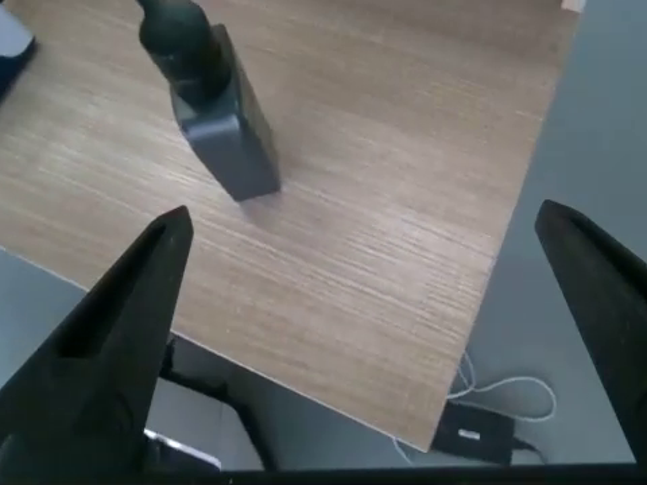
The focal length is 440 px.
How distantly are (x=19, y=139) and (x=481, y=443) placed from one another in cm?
87.7

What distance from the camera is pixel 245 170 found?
262 mm

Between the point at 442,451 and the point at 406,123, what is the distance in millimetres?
752

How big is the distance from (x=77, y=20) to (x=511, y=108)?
1.199 feet

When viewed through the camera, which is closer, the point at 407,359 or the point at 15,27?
the point at 407,359

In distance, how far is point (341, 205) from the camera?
305 mm

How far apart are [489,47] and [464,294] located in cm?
19.1

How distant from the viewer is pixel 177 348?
101.6cm

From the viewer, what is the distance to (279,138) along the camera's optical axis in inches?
12.83

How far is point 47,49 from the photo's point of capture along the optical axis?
14.59 inches

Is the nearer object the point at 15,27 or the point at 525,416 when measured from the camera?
the point at 15,27

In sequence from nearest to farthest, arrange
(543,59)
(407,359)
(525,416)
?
(407,359), (543,59), (525,416)

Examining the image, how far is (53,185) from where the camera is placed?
333 mm

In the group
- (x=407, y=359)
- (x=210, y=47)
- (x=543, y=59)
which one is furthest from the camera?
(x=543, y=59)

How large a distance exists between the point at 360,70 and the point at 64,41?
0.254m

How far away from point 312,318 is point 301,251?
0.151 ft

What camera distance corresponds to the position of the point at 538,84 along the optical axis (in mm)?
315

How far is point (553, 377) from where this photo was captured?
91.4 cm

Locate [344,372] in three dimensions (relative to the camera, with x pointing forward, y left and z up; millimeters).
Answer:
(272, -13, -80)

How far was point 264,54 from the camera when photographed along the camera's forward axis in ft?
1.146

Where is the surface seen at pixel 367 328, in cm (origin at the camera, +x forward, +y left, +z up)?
(27.9, -2.8, -5.4)

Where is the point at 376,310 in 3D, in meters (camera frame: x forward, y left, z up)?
(0.282, -0.034, -0.043)

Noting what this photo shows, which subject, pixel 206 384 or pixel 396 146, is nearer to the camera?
pixel 396 146
